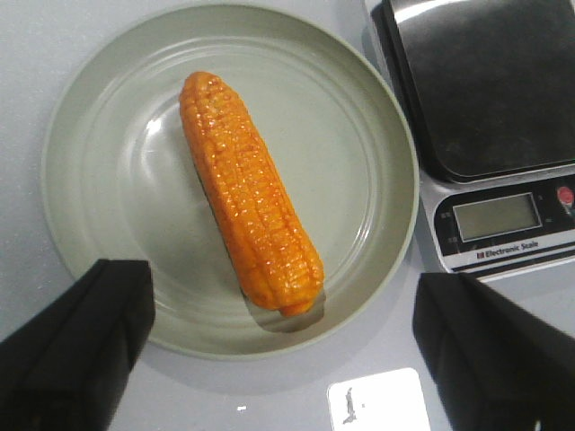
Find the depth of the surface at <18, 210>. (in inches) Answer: approx. 9.2 in
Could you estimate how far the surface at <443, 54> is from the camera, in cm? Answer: approx. 26.7 cm
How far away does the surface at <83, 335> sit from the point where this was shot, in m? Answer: approx. 0.079 m
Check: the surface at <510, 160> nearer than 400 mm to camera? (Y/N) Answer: Y
